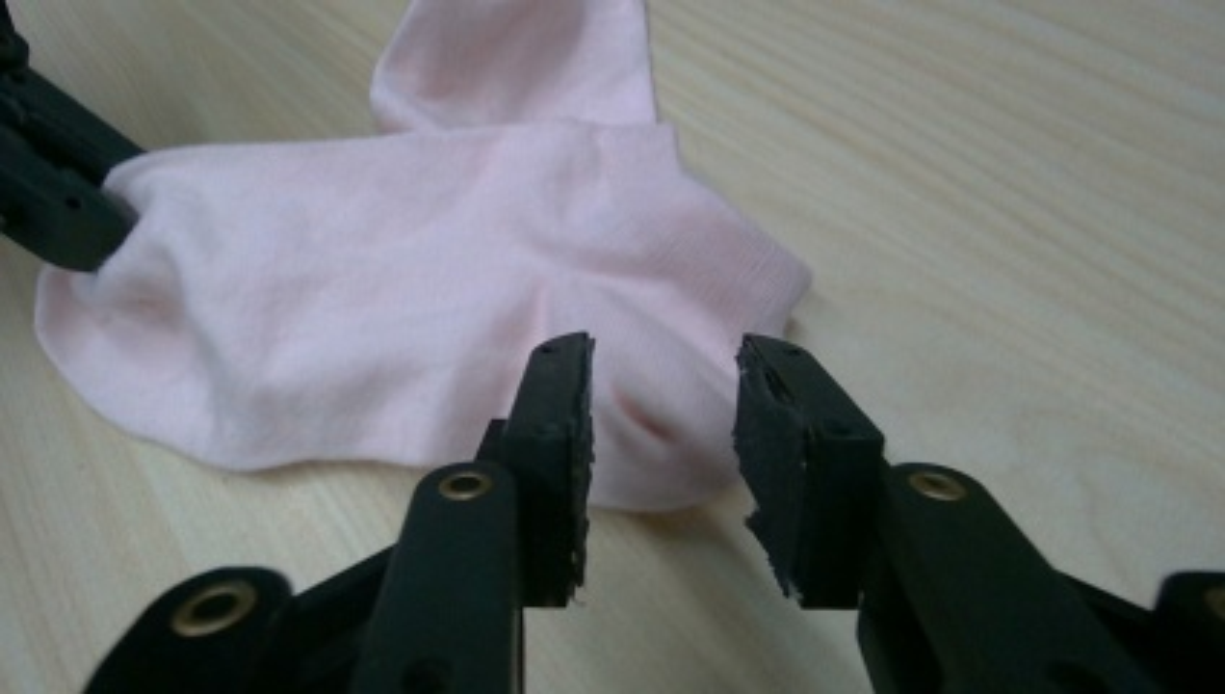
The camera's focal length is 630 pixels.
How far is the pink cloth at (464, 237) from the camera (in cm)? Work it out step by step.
Real span ≈ 15.7 cm
Edge pixels: (128, 204), (807, 272)
Apparent span = √((807 − 128)² + (272 − 204)²) = 682 px
Depth = focal length × real span ÷ apparent span = 630 × 15.7 ÷ 682 = 14.5 cm
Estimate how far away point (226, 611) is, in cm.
5.6
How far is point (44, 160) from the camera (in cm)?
14.8
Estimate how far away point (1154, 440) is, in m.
0.126
